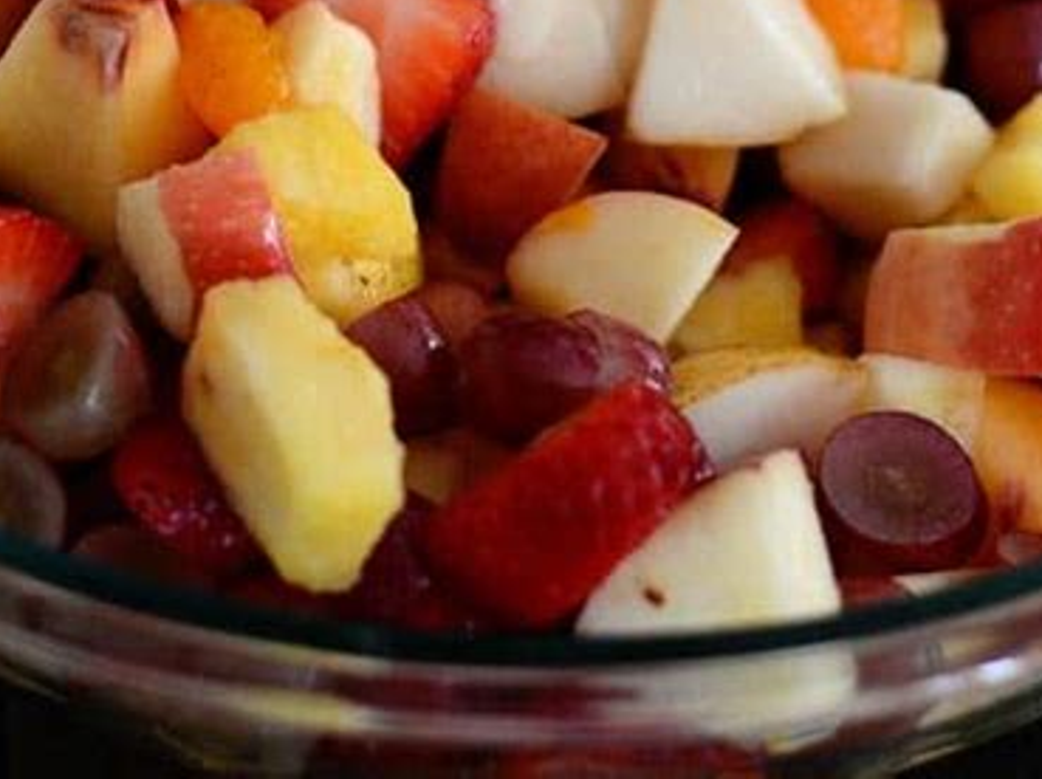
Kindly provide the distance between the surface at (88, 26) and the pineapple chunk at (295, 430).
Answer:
61 mm.
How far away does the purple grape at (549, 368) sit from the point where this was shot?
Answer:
417 mm.
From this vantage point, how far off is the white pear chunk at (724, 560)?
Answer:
401 mm.
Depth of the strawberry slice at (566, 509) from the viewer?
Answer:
400 mm.
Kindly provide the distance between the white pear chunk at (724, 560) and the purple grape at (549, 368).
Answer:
30 mm.
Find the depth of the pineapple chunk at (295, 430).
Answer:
399 mm.
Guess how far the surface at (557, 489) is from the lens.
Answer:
401 mm.
